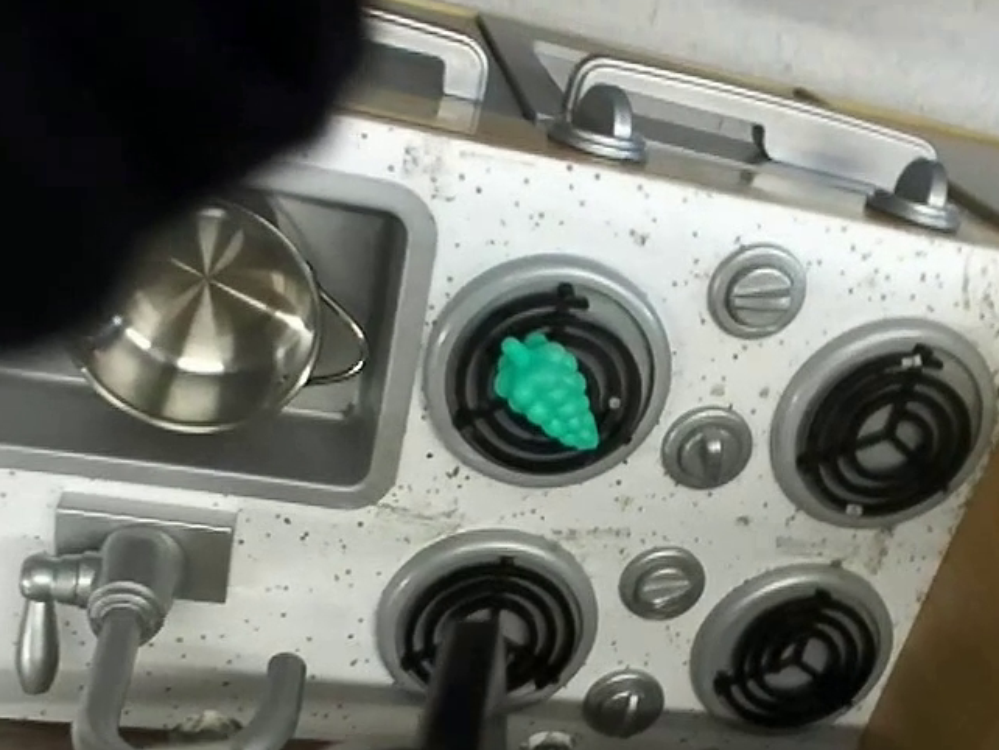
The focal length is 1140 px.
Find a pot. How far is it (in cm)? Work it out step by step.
Location: (204, 327)
Endpoints: (104, 399), (309, 263)
Size in the image = sqrt((309 - 104)^2 + (399 - 263)^2) = 246 px
Real size ≈ 12.8 cm
Depth = focal length * real size / size in the image = 1140 * 12.8 / 246 = 59.3 cm
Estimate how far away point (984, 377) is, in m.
0.652
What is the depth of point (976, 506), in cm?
69.2
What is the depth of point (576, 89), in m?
0.658
